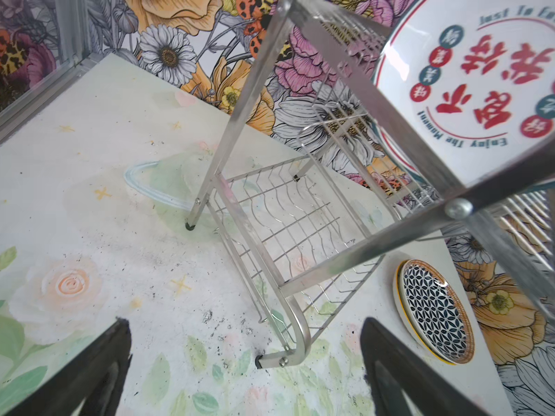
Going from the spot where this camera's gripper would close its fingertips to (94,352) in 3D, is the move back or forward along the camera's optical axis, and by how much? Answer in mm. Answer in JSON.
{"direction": "back", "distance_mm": 27}

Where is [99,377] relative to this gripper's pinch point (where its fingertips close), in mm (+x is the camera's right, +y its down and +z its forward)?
(-42, 2, -27)

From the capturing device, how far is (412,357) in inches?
3.14

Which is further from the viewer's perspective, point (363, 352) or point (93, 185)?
point (93, 185)

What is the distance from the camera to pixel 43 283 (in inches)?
10.06

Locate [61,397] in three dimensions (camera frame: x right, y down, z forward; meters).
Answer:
(-0.055, 0.045, 0.054)

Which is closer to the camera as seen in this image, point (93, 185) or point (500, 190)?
point (500, 190)

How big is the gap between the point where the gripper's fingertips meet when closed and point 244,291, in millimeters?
314

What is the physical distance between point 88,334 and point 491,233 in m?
0.38

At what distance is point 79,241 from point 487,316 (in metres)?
1.02

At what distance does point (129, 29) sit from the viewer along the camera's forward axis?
1.495 feet

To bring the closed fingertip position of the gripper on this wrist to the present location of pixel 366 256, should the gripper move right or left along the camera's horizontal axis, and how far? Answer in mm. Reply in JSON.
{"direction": "right", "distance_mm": 74}

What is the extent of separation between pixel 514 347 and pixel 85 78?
1190 mm

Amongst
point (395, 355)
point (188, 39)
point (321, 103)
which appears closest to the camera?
point (395, 355)

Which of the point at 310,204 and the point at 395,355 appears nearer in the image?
the point at 395,355

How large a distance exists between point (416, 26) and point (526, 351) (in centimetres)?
83.3

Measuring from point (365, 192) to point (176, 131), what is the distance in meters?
0.57

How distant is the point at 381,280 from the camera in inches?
23.73

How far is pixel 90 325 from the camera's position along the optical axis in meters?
0.26

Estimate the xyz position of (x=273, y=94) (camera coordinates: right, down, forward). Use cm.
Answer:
(-1.3, -26.1, 56.5)

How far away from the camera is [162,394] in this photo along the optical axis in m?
0.28

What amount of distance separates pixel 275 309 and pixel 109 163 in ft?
1.22

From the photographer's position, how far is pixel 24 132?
1.038 ft

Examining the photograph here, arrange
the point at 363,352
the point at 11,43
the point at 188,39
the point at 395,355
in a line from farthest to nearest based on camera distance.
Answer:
the point at 188,39 > the point at 11,43 > the point at 363,352 > the point at 395,355

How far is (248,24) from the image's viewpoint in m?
0.46

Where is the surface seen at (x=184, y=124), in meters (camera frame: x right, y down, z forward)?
(-0.212, -0.177, 0.501)

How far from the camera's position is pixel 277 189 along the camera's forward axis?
55.9 cm
